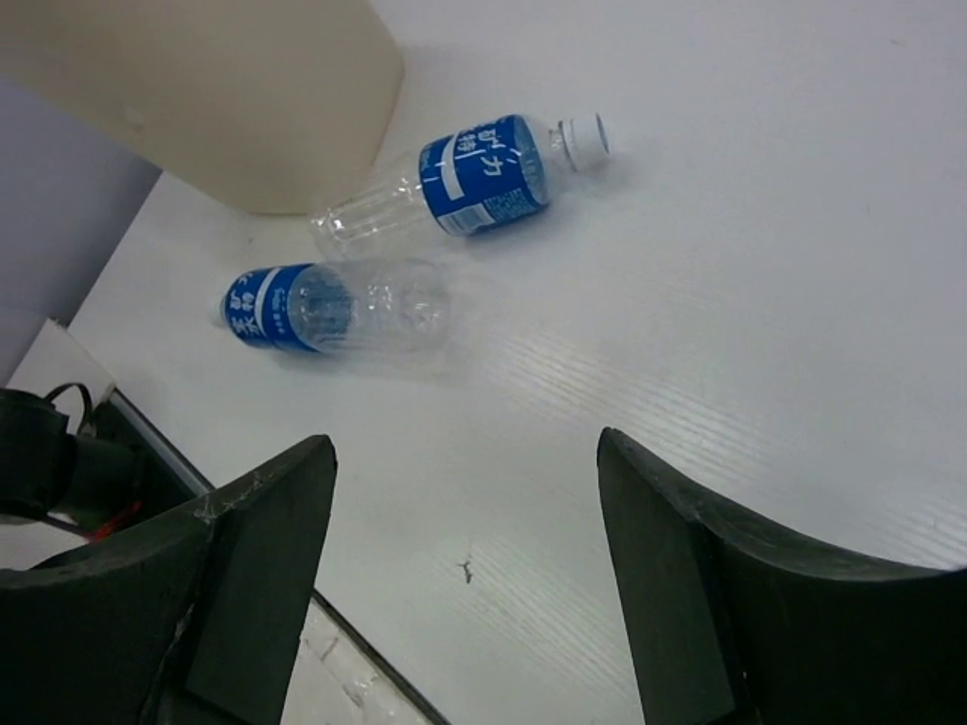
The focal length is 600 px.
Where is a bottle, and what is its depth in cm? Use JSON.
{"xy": [491, 174], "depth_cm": 36.6}
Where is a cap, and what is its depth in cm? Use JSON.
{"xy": [585, 139], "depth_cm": 36.7}
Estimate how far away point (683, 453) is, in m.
0.315
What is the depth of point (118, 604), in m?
0.062
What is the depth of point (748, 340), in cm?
31.8
